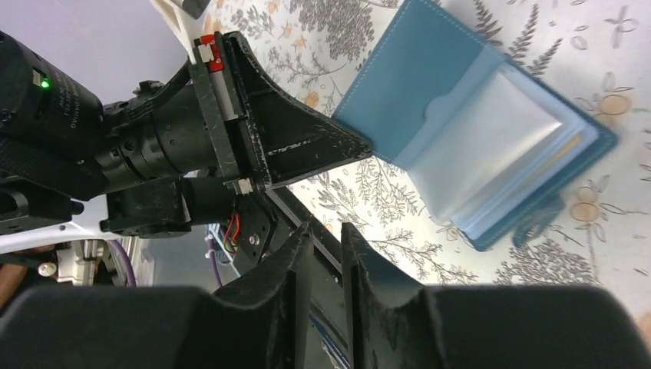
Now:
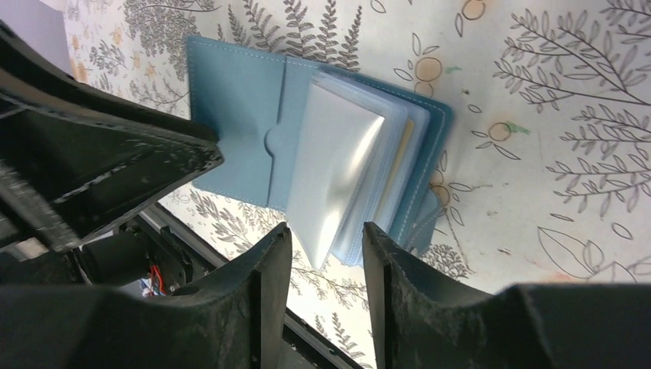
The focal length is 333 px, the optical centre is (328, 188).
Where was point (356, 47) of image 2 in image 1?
[542, 71]
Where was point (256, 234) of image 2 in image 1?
[367, 208]
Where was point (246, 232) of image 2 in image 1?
[355, 204]
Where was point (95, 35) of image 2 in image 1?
[247, 1]
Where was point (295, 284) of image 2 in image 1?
[395, 260]
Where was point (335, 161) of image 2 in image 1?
[500, 160]
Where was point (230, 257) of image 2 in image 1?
[327, 224]
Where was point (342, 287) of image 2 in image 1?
[448, 272]
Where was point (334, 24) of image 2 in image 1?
[525, 48]
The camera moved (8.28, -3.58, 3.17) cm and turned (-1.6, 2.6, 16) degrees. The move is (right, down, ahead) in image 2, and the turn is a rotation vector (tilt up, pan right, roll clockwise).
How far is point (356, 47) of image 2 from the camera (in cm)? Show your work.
Match in image 1: (542, 71)
Lens distortion: small
Corrected for the turn = (542, 71) rotated by (1.6, -2.6, -16) degrees = (483, 12)
Parallax in x = 483 - 356 = 127 px
Pixels from centre = 483 - 328 = 155 px
Depth = (focal length * move right - pixels from centre * move ahead) / parallax = (333 * 8.28 - 155 * 3.17) / 127 = (2757.24 - 491.35) / 127 = 2265.89 / 127 = 17.8 cm
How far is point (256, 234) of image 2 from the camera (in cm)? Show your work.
Match in image 1: (367, 208)
Lens distortion: small
Corrected for the turn = (367, 208) rotated by (1.6, -2.6, -16) degrees = (355, 189)
Parallax in x = 355 - 256 = 99 px
Pixels from centre = 355 - 328 = 27 px
Depth = (focal length * move right - pixels from centre * move ahead) / parallax = (333 * 8.28 - 27 * 3.17) / 99 = (2757.24 - 85.59) / 99 = 2671.65 / 99 = 27.0 cm
